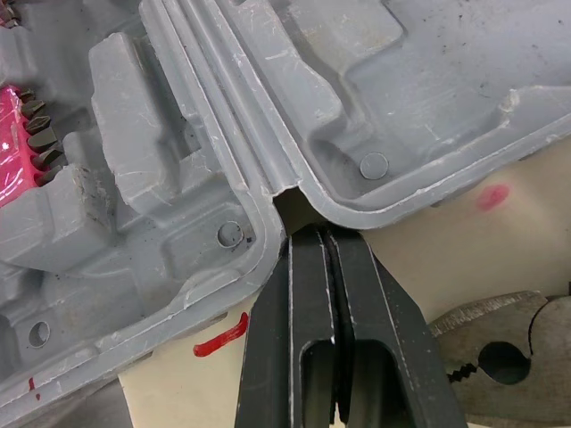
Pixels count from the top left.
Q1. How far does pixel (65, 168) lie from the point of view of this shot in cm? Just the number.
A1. 10.6

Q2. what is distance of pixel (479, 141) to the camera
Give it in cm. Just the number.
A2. 7.9

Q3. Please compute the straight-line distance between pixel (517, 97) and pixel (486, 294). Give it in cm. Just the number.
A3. 5.1

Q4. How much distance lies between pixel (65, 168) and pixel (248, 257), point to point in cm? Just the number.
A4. 6.8

